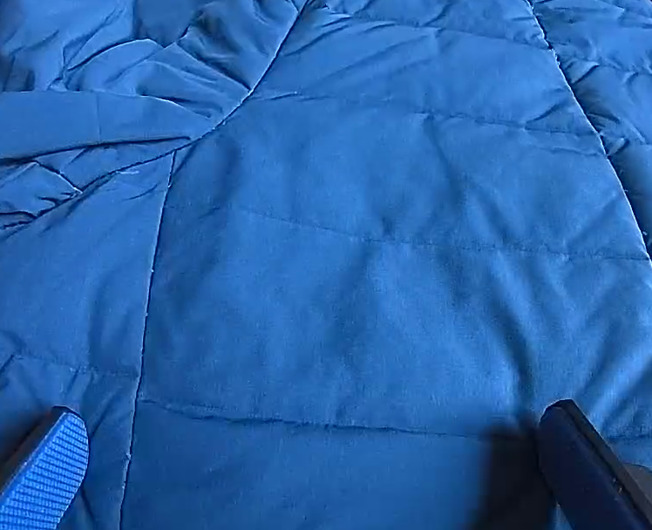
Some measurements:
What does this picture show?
A close-up of blue quilted fabric, apparently a padded jacket, with two gripper fingertips at the lower corners.
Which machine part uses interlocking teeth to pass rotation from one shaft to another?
A gear
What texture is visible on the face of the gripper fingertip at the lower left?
Fine raised ridges
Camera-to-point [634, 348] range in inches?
It's 4.6 inches away.
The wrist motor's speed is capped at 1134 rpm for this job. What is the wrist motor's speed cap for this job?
1134 rpm
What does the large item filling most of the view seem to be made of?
Padded woven fabric, probably synthetic
